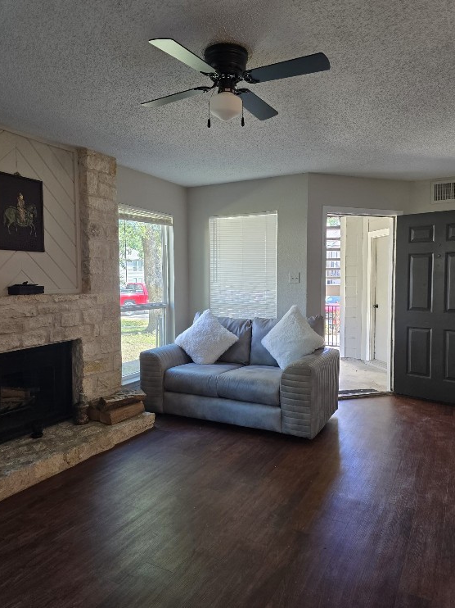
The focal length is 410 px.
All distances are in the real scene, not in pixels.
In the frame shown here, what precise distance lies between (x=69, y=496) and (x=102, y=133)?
2.71 meters

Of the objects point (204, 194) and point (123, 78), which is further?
point (204, 194)

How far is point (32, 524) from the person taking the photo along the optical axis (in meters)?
2.32

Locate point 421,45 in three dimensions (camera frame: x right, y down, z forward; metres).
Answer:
(0.96, -1.28, 2.03)

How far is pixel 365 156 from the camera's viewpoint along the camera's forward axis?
4003 mm

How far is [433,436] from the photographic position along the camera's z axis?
11.8 feet

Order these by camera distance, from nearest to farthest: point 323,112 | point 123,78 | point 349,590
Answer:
point 349,590
point 123,78
point 323,112

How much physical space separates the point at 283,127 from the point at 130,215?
205 centimetres

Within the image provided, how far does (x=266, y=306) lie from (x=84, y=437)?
264 centimetres

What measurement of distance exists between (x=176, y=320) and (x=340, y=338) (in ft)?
9.97

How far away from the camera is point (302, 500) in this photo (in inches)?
100

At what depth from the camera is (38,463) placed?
110 inches

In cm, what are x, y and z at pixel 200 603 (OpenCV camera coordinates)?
(-11, 126, 173)

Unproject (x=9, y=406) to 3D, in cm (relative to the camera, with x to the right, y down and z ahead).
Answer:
(-170, 80, 320)

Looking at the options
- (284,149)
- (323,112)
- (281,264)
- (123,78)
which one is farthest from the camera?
(281,264)

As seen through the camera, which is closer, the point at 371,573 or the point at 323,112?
the point at 371,573

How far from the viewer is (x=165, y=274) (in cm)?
519

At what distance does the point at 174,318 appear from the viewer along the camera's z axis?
5.24 metres

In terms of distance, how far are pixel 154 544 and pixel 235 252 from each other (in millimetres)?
3665

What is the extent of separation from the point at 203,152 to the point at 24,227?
67.5 inches

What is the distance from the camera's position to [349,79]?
240cm

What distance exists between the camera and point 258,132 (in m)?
3.27

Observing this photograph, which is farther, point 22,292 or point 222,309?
point 222,309
